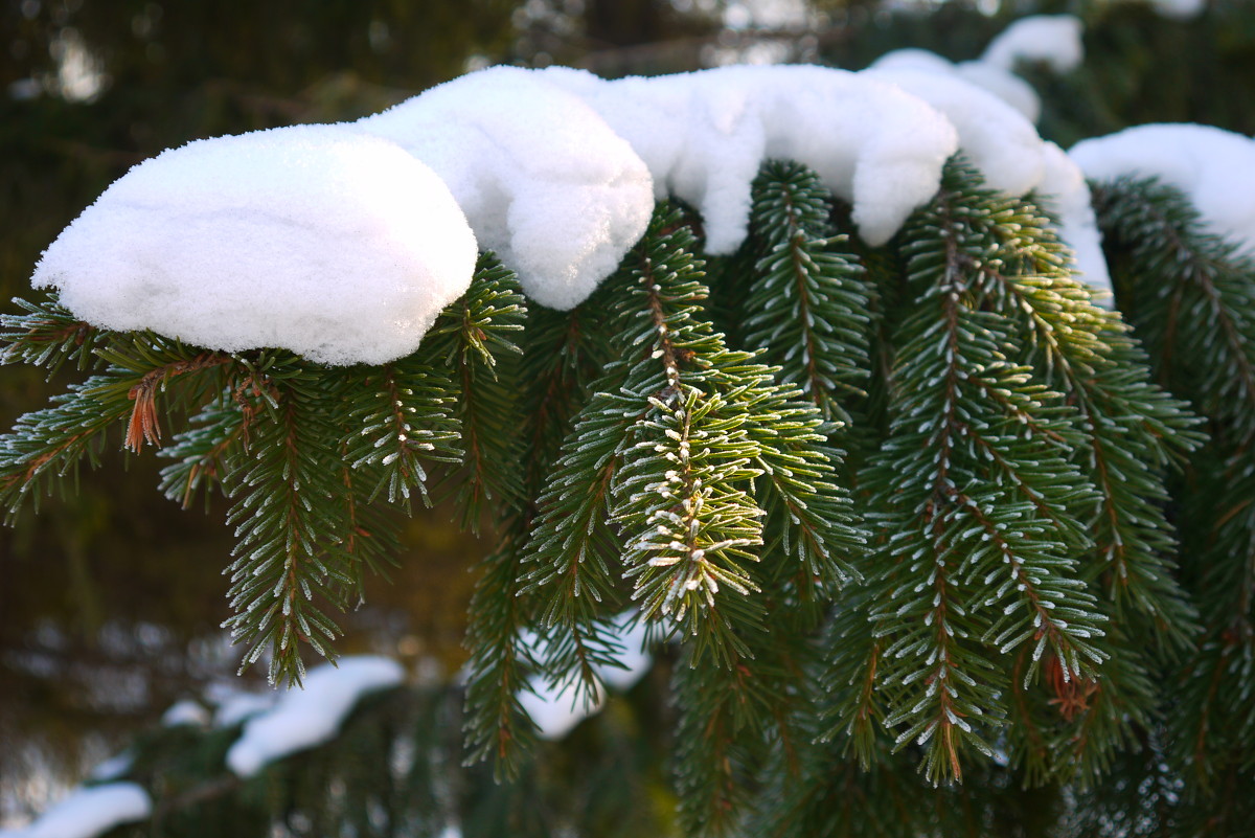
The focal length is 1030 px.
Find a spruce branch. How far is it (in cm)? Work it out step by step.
Location: (805, 290)
Edges: (778, 162), (834, 417)
Apparent span = √((834 - 778)² + (417 - 162)²) = 261 px
Actual span ≈ 8.5 cm
Depth = focal length · actual span / apparent span = 1030 · 8.5 / 261 = 33.5 cm
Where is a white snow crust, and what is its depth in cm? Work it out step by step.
Location: (269, 246)
Edges: (46, 250), (472, 243)
Apparent span = √((472 - 46)² + (250 - 243)²) = 426 px
Actual span ≈ 11.3 cm
Depth = focal length · actual span / apparent span = 1030 · 11.3 / 426 = 27.3 cm
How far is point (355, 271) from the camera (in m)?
0.272
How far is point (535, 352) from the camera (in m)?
0.351
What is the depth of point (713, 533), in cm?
26.2
